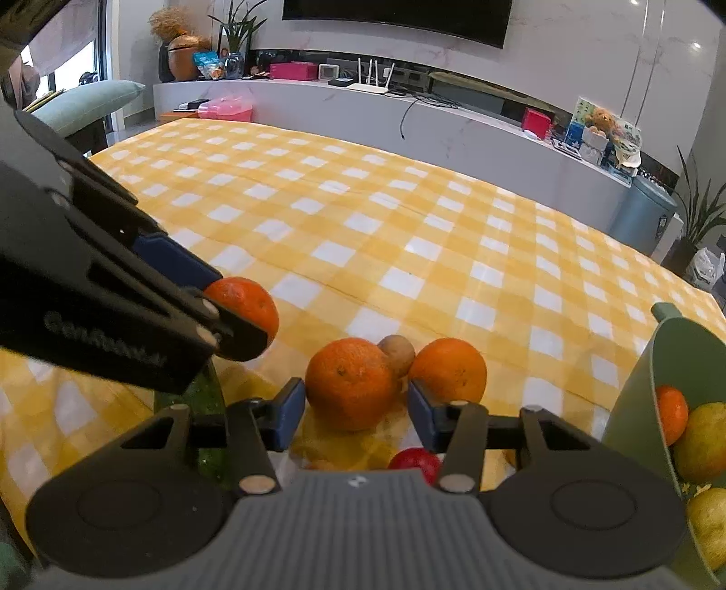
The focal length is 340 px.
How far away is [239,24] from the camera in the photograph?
1.462 meters

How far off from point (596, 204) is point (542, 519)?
174.9 cm

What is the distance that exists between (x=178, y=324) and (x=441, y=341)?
138 mm

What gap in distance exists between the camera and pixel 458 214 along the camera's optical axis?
0.360 meters

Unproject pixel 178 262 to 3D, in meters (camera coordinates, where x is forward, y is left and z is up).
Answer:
(0.145, 0.086, 0.021)

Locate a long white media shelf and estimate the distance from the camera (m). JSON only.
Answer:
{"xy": [412, 116], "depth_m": 1.413}

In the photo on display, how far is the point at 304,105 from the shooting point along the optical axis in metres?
1.566

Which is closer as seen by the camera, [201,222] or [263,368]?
[263,368]

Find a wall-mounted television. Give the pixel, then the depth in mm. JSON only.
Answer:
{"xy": [394, 18], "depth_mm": 1236}

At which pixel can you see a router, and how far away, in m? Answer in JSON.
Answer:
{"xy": [368, 88], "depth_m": 1.482}

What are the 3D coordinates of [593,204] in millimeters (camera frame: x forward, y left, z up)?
(1291, -1127, 488)

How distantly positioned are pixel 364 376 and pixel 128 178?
1.410ft

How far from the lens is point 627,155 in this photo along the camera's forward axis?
3.897 ft

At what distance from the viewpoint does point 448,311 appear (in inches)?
9.74

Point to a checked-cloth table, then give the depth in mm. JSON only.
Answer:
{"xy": [363, 218], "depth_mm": 325}

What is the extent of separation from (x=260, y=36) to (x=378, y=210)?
211.6 cm

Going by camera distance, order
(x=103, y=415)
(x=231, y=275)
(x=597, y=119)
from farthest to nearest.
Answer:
1. (x=597, y=119)
2. (x=231, y=275)
3. (x=103, y=415)

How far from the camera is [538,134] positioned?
1.337 meters

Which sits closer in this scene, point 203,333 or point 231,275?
point 203,333

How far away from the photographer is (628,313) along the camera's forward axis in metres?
0.280

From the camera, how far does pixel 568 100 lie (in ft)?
4.060
